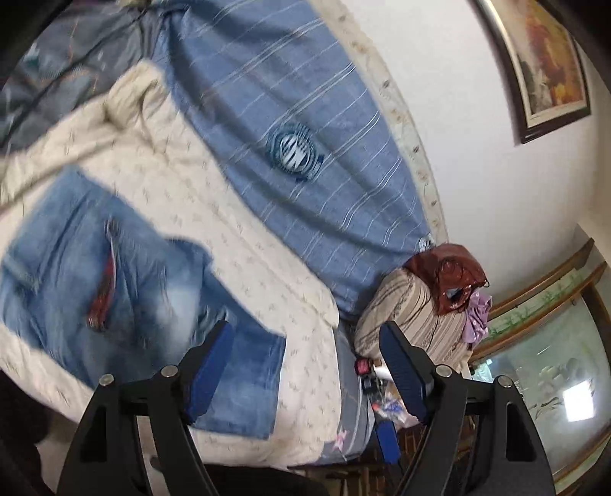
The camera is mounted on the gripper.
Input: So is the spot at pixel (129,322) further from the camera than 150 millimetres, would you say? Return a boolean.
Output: True
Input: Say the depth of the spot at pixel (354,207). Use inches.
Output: 25.3
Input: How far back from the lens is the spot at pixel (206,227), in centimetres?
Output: 39.2
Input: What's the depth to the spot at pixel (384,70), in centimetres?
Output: 58.6
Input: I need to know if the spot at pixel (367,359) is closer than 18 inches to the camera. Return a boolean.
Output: False
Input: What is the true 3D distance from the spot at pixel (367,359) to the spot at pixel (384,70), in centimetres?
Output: 102.9
